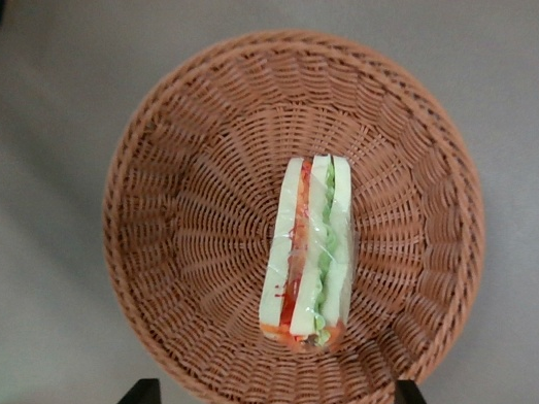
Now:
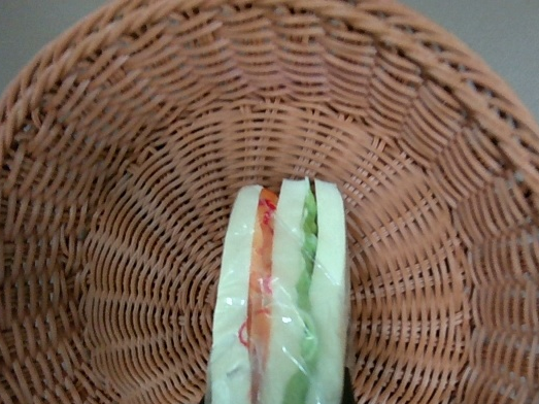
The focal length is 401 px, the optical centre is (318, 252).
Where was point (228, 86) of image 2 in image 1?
[269, 95]
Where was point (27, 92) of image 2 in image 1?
[153, 105]
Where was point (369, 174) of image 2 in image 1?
[358, 148]
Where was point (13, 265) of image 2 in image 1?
[138, 211]
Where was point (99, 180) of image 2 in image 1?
[186, 157]
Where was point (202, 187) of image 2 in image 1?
[253, 159]
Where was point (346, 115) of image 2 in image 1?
[344, 112]
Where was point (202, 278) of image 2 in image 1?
[254, 218]
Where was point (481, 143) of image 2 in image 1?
[419, 128]
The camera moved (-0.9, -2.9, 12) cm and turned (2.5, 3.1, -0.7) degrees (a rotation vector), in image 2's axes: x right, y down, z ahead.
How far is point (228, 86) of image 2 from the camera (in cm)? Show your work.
In image 1: (269, 95)
Lens distortion: small
Corrected for the turn = (269, 95) rotated by (-2.5, -3.1, 0.7) degrees = (250, 113)
Disparity in y = 113 - 86 = 27 px
Pixels from centre = 113 - 252 = -139 px
Depth = (focal length * move down - pixels from centre * move ahead) / disparity = (401 * (-2.9) - (-139) * 12) / 27 = (-1162.9 - (-1668)) / 27 = 505.1 / 27 = 18.7 cm
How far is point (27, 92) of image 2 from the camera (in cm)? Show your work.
In image 1: (153, 105)
Lens distortion: small
Corrected for the turn = (153, 105) rotated by (-2.5, -3.1, 0.7) degrees = (132, 119)
Disparity in x = 132 - 27 = 105 px
Pixels from centre = 132 - 318 = -186 px
Depth = (focal length * move right - pixels from centre * move ahead) / disparity = (401 * (-0.9) - (-186) * 12) / 105 = (-360.9 - (-2232)) / 105 = 1871.1 / 105 = 17.8 cm
